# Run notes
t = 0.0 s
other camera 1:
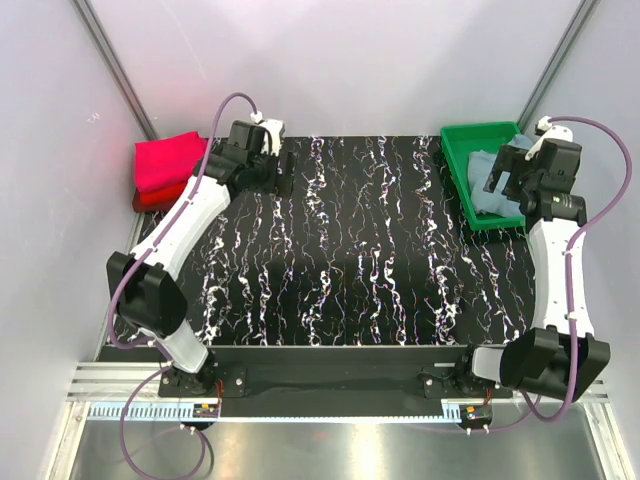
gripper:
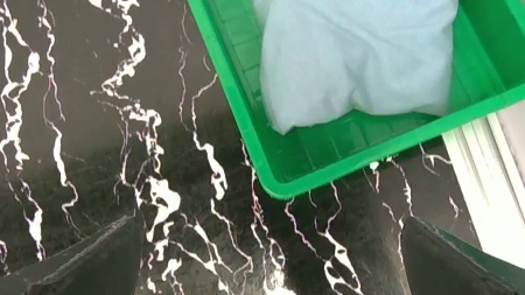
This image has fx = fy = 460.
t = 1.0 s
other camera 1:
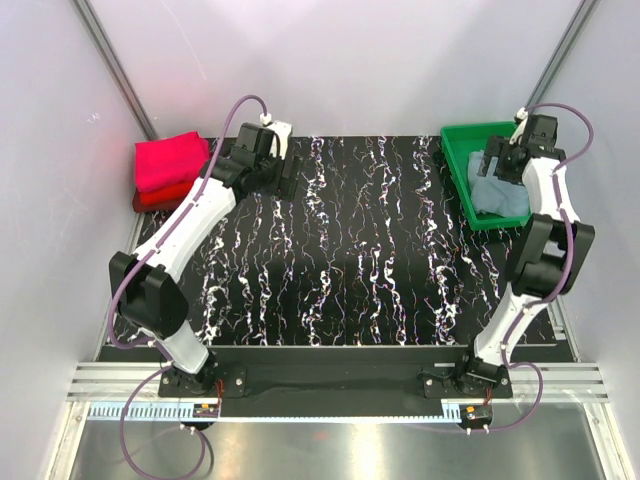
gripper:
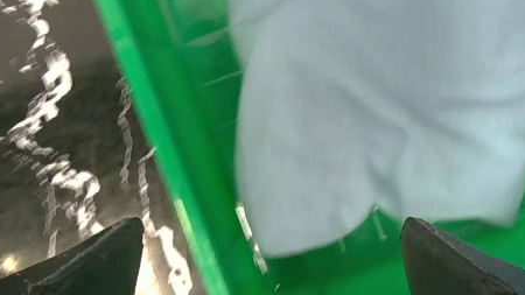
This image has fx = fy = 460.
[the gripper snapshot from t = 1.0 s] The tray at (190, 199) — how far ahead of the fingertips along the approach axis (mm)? 57 millimetres ahead.
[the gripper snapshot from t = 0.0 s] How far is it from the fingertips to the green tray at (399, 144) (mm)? Roughly 230 millimetres.
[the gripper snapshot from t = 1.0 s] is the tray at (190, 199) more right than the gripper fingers no
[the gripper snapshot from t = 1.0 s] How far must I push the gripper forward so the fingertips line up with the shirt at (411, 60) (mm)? 105 millimetres ahead.
